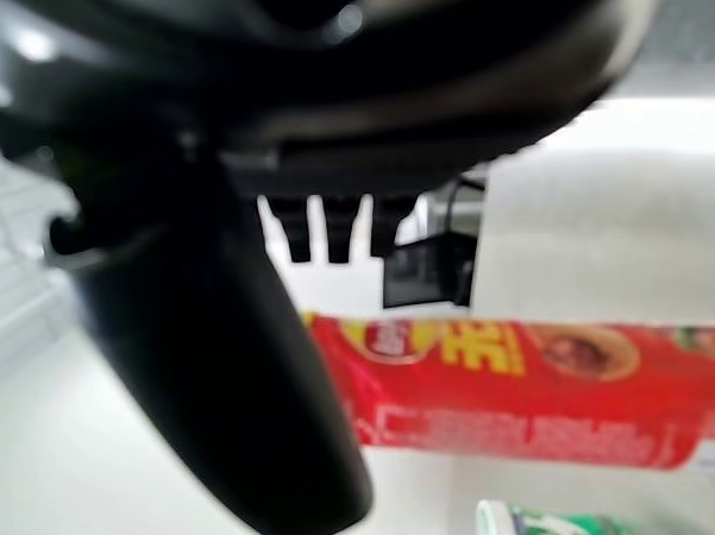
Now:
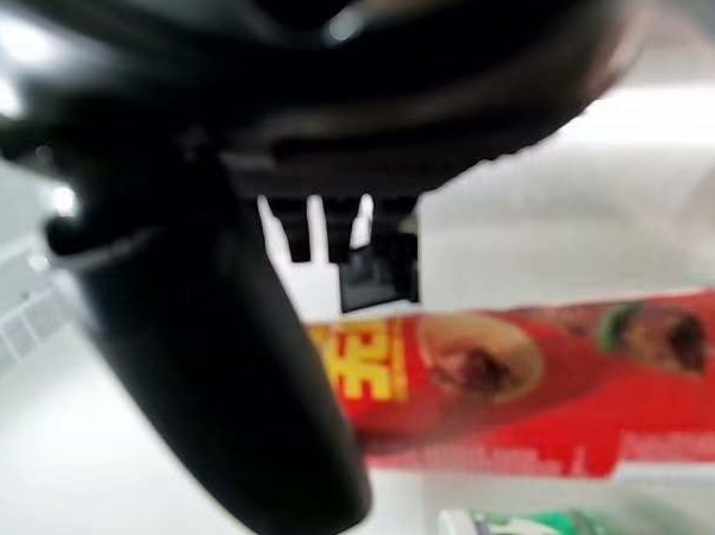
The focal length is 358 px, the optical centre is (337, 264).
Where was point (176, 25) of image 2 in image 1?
on the gripper
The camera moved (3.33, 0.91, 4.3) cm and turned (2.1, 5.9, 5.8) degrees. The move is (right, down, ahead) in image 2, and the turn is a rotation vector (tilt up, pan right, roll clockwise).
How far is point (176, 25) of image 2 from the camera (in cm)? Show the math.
Match in image 1: it moves with the camera, so can't triangulate
Depth ≈ 4.3 cm
